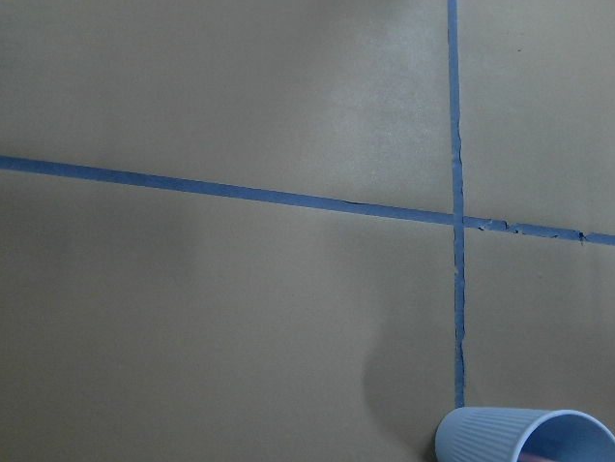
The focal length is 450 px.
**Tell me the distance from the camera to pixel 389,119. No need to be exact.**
Relative to the camera, pixel 389,119 sits at a depth of 40 centimeters.

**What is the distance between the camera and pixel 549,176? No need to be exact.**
As far as I can tell, pixel 549,176 is 42 centimeters from the camera.

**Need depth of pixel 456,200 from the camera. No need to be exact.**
The estimated depth of pixel 456,200 from the camera is 39 centimeters.

